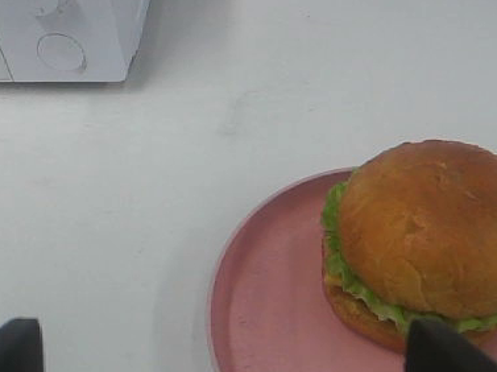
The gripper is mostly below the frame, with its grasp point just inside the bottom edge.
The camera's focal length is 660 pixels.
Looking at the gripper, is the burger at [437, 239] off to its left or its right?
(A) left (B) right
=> B
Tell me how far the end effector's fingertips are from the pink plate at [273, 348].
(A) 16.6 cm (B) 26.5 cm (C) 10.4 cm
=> B
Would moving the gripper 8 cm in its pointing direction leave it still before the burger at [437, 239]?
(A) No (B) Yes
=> B
